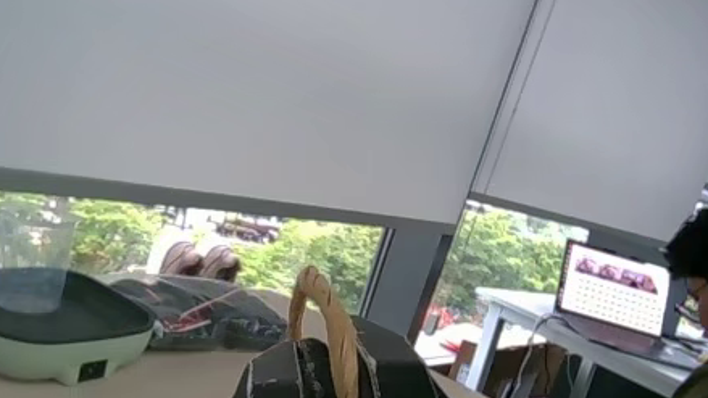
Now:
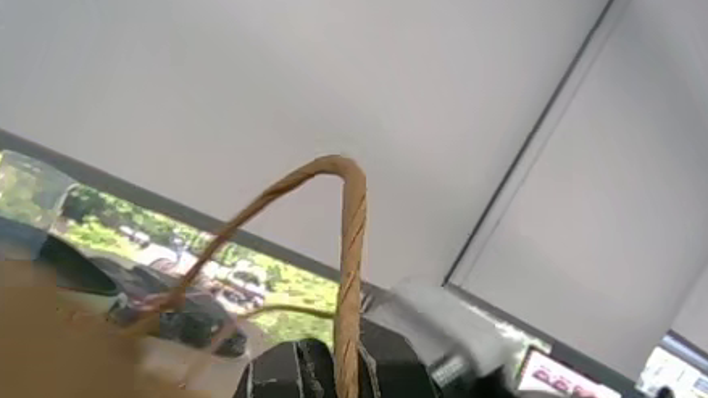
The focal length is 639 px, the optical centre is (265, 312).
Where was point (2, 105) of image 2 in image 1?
out of view
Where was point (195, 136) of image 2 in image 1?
[186, 116]
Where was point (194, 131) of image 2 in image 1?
[183, 111]
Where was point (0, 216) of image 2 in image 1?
[12, 267]
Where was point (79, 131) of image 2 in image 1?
[66, 145]
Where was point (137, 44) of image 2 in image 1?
[103, 36]
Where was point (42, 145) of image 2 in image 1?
[32, 170]
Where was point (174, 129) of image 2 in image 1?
[163, 115]
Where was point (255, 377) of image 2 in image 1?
on the gripper
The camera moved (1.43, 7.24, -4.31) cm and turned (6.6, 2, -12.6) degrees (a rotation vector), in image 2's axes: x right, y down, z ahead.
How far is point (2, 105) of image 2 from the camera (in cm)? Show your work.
In image 1: out of view, so can't triangulate
Depth: about 78.0 cm
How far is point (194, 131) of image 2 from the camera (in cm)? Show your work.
In image 1: (183, 111)
Lens distortion: small
Without the rotation = (183, 111) rotated by (-6.6, -2, 12.6) degrees = (200, 173)
Parallax in y = 173 - 131 = 42 px
Pixels from centre = 173 - 312 = -139 px
Depth = (focal length * move down - pixels from centre * move ahead) / parallax = (639 * 7.24 - (-139) * (-4.31)) / 42 = (4626.36 - 599.09) / 42 = 4027.27 / 42 = 95.9 cm
